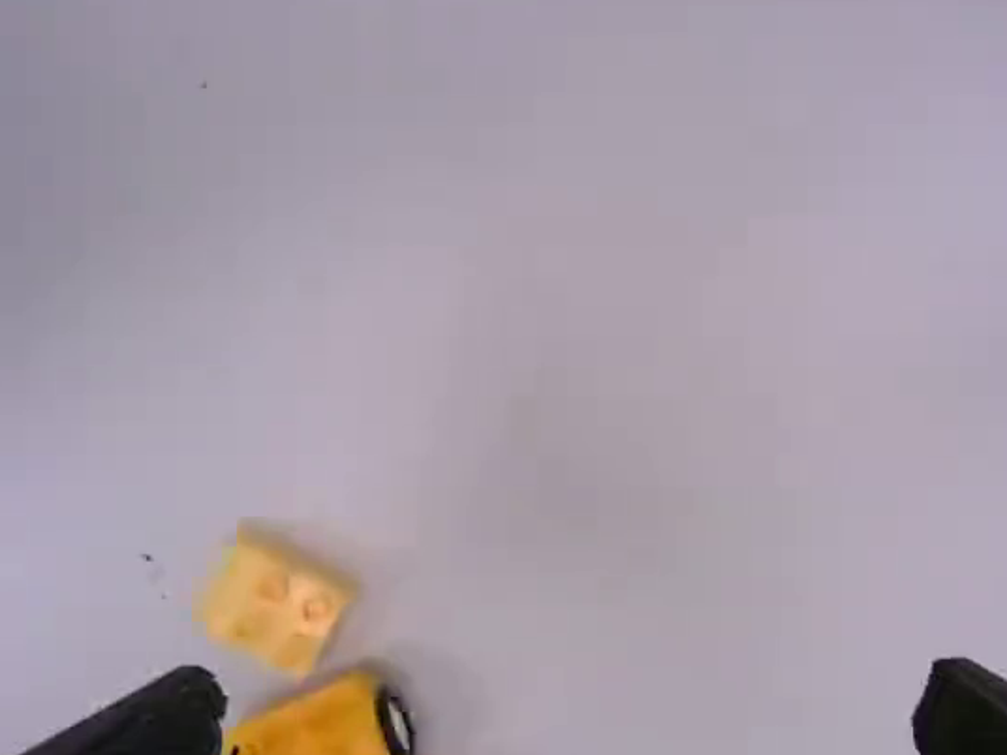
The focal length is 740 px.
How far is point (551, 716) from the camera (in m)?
0.264
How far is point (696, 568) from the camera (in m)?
0.263
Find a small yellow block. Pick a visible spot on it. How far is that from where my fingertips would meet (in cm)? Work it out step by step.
Where the fingertips would meet: at (575, 705), depth ≈ 9.5 cm
Small yellow block: at (273, 603), depth ≈ 23.2 cm
Forward = object depth - fingertip depth = 23.2 - 9.5 = 13.7 cm
Right of the fingertips ≈ -9.4 cm
Down from the fingertips ≈ 1.8 cm
Distance = √(forward² + right² + down²) = √(13.7² + (-9.4)² + 1.8²) = 16.7 cm
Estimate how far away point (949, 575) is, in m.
0.271
